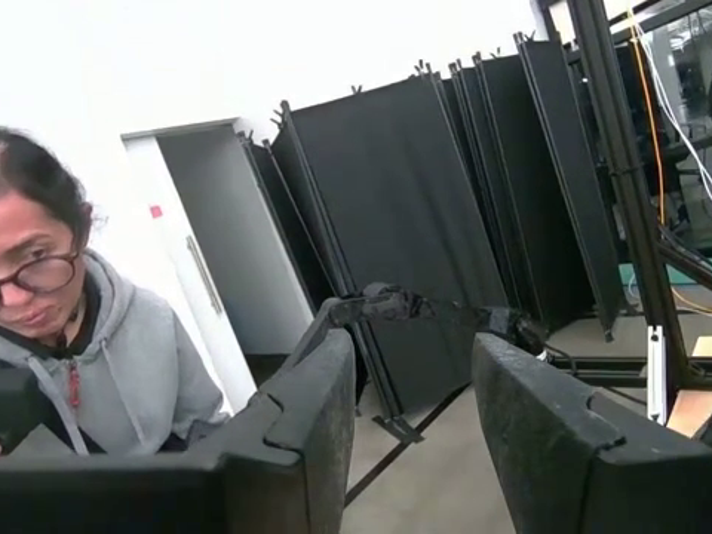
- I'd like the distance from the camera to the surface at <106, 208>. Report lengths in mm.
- Approximately 3018 millimeters.
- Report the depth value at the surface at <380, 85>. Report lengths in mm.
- Depth: 2657 millimeters.
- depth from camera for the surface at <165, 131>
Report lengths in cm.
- Looks like 333.3 centimeters.
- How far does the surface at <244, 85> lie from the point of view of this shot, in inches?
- It's about 132.9 inches away.
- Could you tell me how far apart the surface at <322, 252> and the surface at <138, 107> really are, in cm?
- About 162.6 centimeters, straight-line.
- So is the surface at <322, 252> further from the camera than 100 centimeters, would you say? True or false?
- true
